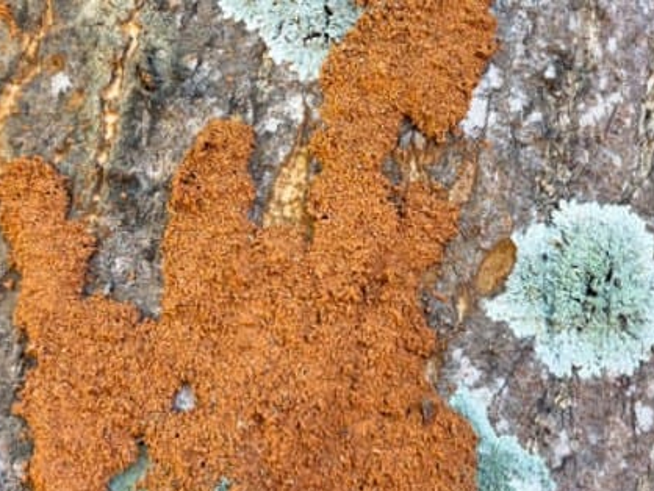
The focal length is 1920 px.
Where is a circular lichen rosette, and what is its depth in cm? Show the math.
Pixel: (585, 291)
Opposite edges: (585, 376), (587, 202)
Span in the image = √((587 − 585)² + (376 − 202)²) = 174 px
Physical span ≈ 3.6 cm
Distance = focal length × physical span ÷ span in the image = 1920 × 3.6 ÷ 174 = 39.7 cm
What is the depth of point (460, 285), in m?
0.396
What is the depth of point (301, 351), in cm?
39.2
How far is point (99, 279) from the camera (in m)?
0.393
